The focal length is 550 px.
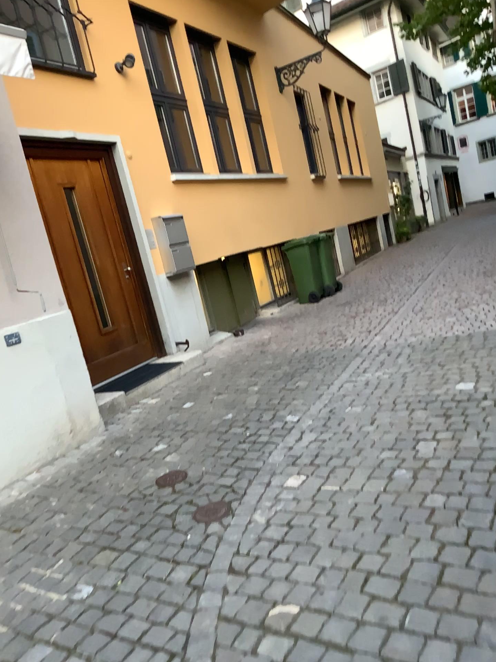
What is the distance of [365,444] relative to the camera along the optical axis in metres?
3.12

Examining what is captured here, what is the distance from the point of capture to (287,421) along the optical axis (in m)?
3.83

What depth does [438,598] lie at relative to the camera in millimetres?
1820

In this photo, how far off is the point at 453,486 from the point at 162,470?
1.71 metres

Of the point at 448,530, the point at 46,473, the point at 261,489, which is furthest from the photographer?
the point at 46,473

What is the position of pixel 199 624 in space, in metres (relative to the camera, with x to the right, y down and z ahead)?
(-0.18, 1.06, 2.00)

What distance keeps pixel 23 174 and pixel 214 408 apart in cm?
226

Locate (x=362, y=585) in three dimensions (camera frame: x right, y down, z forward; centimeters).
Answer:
(41, 90, 197)

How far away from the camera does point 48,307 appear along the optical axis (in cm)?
398

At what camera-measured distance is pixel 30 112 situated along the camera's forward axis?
16.1ft

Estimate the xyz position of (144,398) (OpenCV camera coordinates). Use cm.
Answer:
(-93, 61, 499)

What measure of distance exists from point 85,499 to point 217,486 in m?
0.78

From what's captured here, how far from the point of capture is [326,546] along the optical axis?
2.26 meters

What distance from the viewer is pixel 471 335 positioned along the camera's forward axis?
4644 mm

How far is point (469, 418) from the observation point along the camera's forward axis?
3067 millimetres

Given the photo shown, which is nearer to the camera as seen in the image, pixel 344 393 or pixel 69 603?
pixel 69 603

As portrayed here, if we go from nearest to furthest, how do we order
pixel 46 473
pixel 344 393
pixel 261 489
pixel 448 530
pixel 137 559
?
1. pixel 448 530
2. pixel 137 559
3. pixel 261 489
4. pixel 46 473
5. pixel 344 393

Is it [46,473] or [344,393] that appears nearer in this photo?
[46,473]

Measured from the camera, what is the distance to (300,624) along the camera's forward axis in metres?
1.87

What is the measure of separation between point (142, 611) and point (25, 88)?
4.53m

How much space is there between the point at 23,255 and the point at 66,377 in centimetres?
93

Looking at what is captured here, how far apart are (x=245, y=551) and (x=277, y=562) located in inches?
7.0
